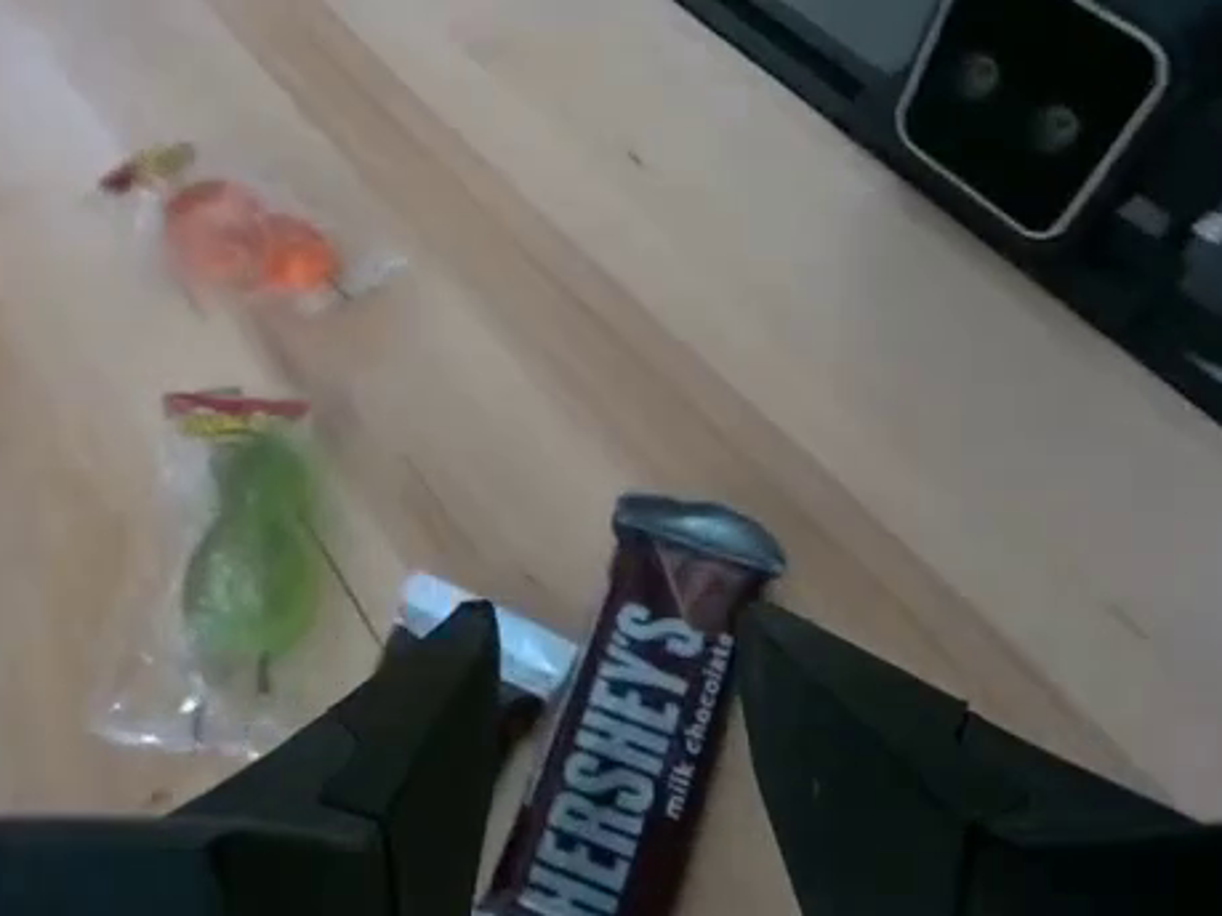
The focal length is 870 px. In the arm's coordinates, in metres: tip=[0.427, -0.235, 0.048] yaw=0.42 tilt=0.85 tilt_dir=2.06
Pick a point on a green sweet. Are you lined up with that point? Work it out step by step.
Green sweet: pixel (251, 565)
Going straight down, the gripper lands at: (623, 708)
Gap right in the picture ≈ -0.069 m
Gap up in the picture ≈ 0.030 m
Picture right, in the arm's axes = (cos(yaw), sin(yaw)) = (cos(0.42), sin(0.42)) = (0.913, 0.408)
Picture up, in the arm's axes = (-sin(yaw), cos(yaw)) = (-0.408, 0.913)
Move = gap right · picture right + gap up · picture up = -0.069 · (0.913, 0.408) + 0.030 · (-0.408, 0.913) = (-0.075, -0.001) m
Target = tip + move = (0.427, -0.235) + (-0.075, -0.001) = (0.352, -0.236) m
Distance to move = √((-0.075)² + (-0.001)²) = 0.075 m
Lined up (within 0.02 m)? 0.075 ≥ 0.02, so no
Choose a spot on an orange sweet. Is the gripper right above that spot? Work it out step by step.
Orange sweet: pixel (238, 251)
Going straight down, the gripper lands at: (623, 708)
Gap right in the picture ≈ -0.082 m
Gap up in the picture ≈ 0.103 m
Picture right, in the arm's axes = (cos(yaw), sin(yaw)) = (cos(0.42), sin(0.42)) = (0.913, 0.408)
Picture up, in the arm's axes = (-sin(yaw), cos(yaw)) = (-0.408, 0.913)
Move = gap right · picture right + gap up · picture up = -0.082 · (0.913, 0.408) + 0.103 · (-0.408, 0.913) = (-0.117, 0.061) m
Target = tip + move = (0.427, -0.235) + (-0.117, 0.061) = (0.310, -0.174) m
Distance to move = √((-0.117)² + 0.061²) = 0.132 m
Lined up (within 0.02 m)? 0.132 ≥ 0.02, so no
